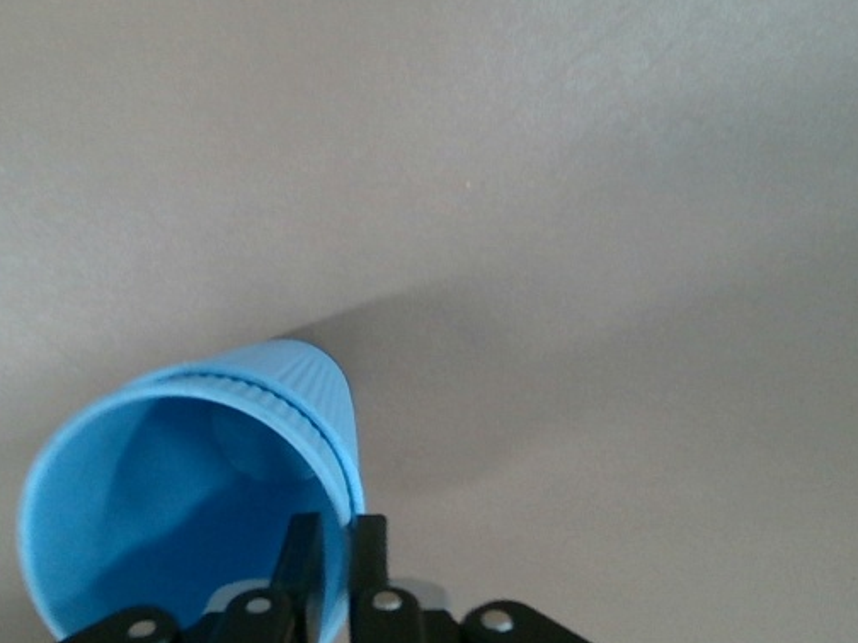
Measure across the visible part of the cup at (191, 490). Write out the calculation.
Actual span ≈ 8.1 cm
Edge pixels: (28, 476), (365, 506)
Span in pixels = sqrt((365 - 28)^2 + (506 - 476)^2) = 338 px
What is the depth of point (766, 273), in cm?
26.3
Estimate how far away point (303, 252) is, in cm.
26.7
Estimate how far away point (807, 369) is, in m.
0.269
